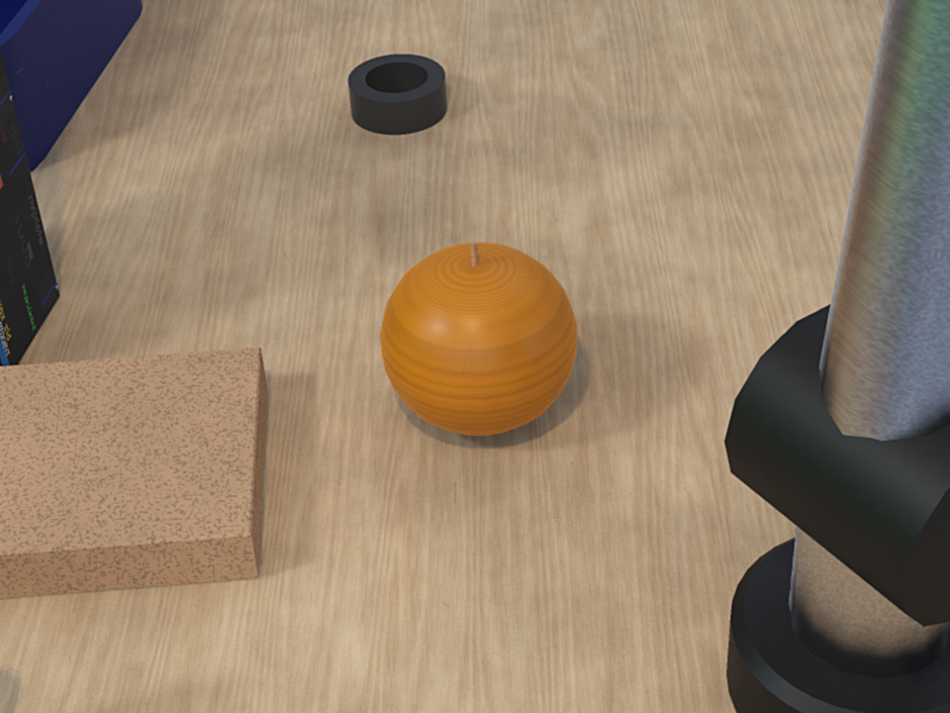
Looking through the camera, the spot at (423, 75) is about 34 inches away.
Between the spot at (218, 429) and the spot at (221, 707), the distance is 5 inches.
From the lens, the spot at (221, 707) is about 22 inches away.
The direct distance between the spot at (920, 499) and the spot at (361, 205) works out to 16 inches.
